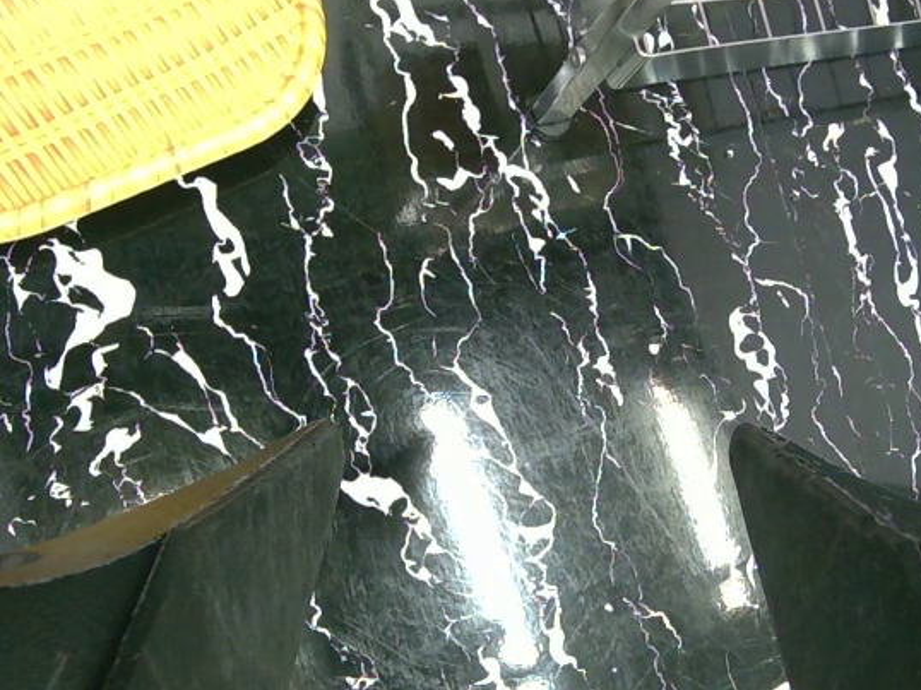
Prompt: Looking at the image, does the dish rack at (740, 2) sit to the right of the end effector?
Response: Yes.

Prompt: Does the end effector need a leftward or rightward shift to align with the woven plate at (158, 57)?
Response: Left.

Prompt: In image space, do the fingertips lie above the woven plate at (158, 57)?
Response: No.

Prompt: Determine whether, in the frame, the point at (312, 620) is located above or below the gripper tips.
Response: Below.

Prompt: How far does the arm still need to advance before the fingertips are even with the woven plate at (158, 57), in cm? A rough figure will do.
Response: 19 centimeters.

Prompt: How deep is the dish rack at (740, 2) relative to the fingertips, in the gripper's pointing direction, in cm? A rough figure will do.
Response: 34 centimeters.

